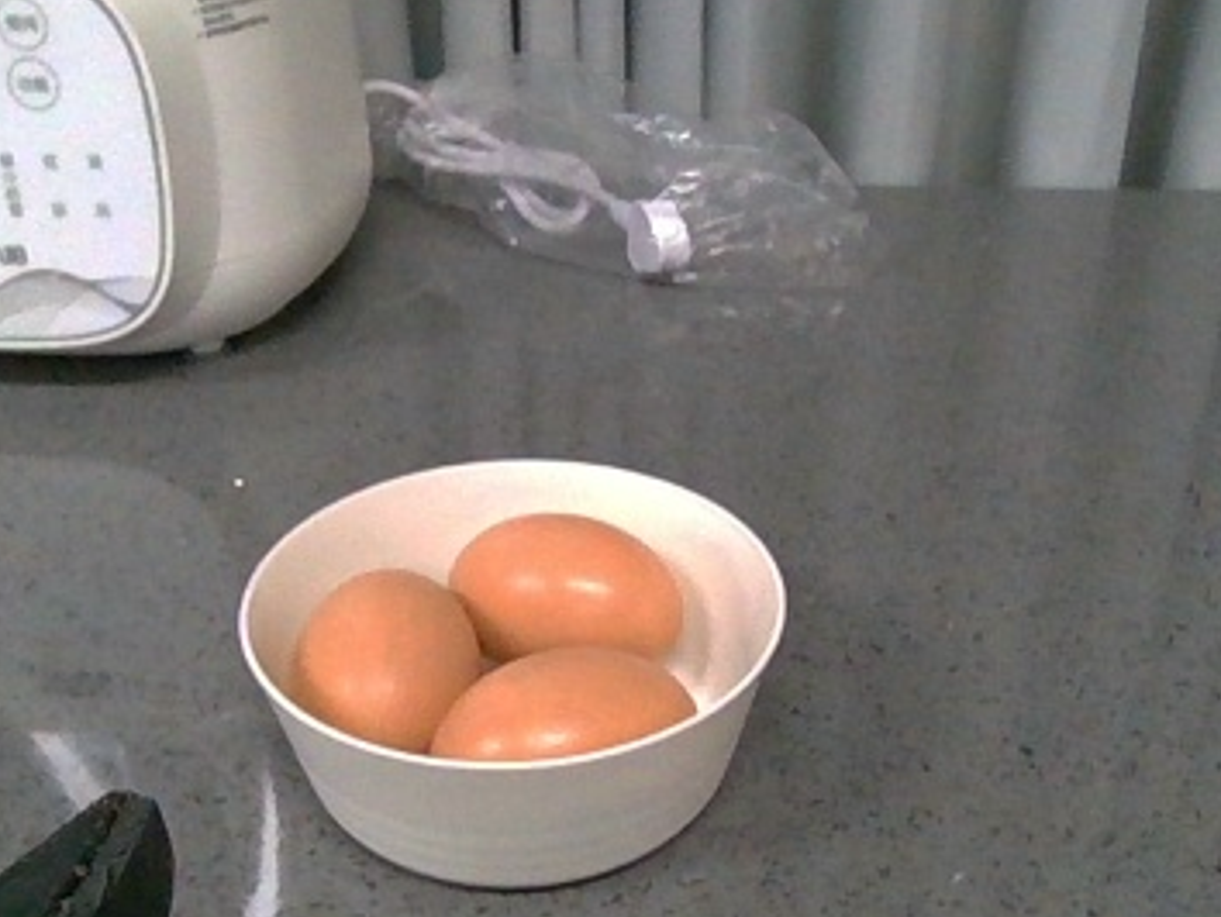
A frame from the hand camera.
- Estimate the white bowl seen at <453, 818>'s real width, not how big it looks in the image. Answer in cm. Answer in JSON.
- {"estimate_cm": 11}
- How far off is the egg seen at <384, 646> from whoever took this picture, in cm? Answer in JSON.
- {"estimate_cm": 30}
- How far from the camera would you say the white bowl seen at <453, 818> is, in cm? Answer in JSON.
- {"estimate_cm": 27}
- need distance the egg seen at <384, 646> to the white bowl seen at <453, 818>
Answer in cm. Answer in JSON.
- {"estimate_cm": 5}
